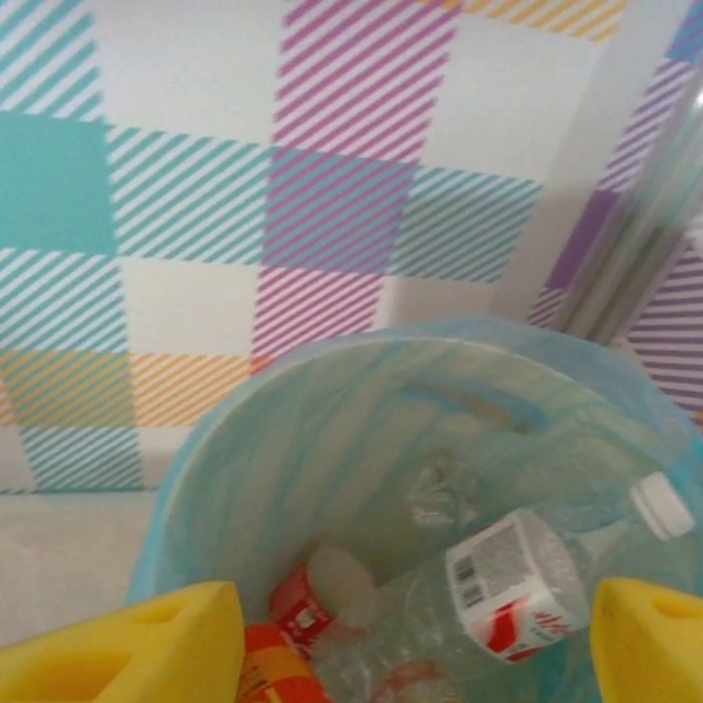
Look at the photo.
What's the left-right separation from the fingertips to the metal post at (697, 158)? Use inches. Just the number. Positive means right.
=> 7.0
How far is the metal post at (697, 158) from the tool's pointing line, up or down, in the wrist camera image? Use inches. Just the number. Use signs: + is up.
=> 1.1
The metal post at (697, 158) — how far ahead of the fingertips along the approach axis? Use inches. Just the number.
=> 13.2
